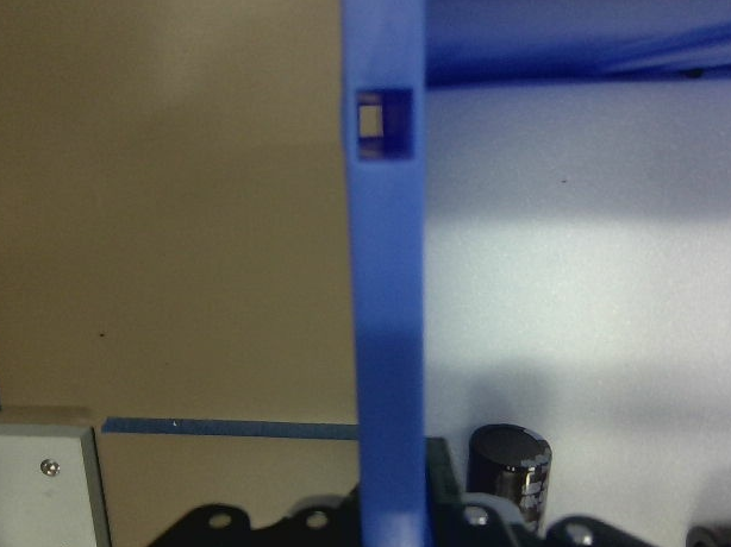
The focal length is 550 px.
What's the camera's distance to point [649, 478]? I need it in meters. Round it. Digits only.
0.26

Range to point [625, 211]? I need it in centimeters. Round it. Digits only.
23

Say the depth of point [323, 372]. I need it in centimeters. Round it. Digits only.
30

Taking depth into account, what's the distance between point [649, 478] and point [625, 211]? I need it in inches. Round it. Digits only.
5

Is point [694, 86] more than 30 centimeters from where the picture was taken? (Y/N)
N

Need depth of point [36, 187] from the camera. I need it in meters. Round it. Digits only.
0.28

